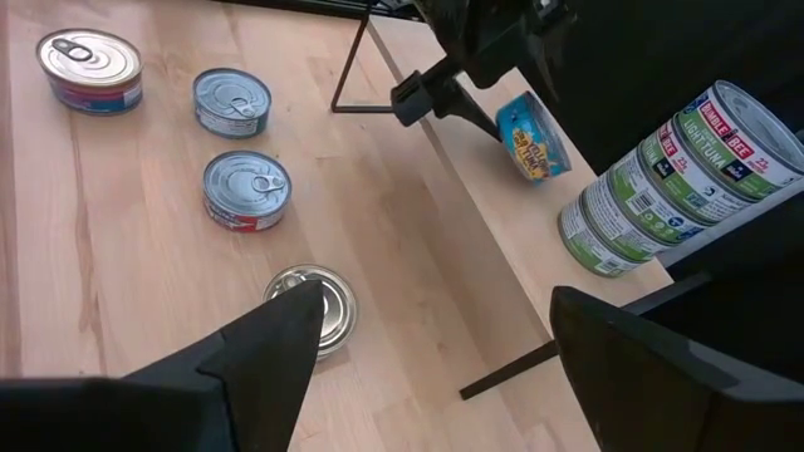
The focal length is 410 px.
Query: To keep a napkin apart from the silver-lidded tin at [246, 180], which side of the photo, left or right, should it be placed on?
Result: right
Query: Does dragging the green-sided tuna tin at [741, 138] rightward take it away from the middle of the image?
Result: yes
